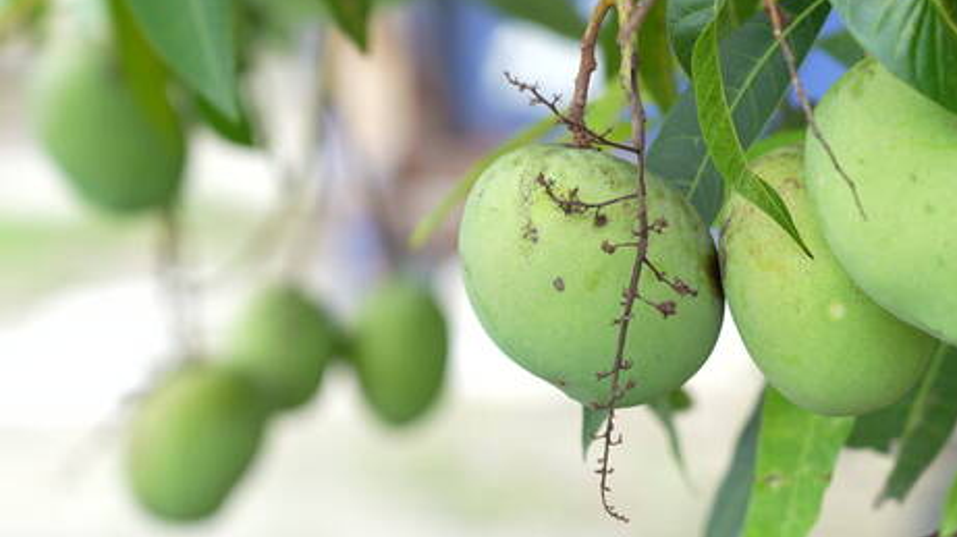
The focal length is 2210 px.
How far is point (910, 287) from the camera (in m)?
0.761
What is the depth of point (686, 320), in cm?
81.6
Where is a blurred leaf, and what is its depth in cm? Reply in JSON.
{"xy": [742, 98], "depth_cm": 85.9}
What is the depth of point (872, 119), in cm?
77.5
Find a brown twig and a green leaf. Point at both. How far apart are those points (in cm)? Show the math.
Brown twig: pixel (588, 67), depth ≈ 80.6 cm
Green leaf: pixel (729, 135), depth ≈ 79.1 cm
Offset across the image ≈ 5.7 cm
Depth offset = 80.6 - 79.1 = 1.5 cm
Total distance = √(offset across the image² + depth offset²) = √(5.7² + 1.5²) = 5.9 cm
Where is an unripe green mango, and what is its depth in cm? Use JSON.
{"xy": [810, 307], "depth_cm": 81.4}
